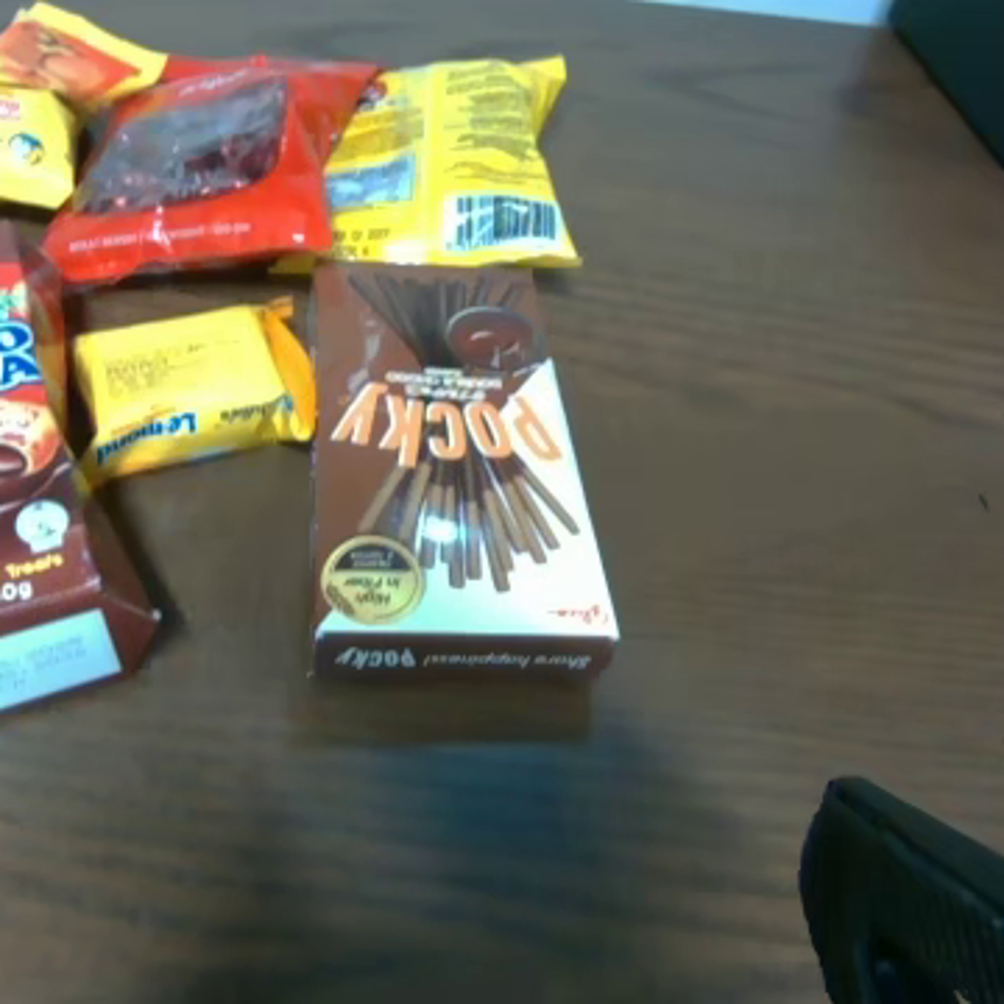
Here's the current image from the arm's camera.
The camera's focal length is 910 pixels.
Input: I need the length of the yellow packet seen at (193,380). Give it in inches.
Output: 2.6
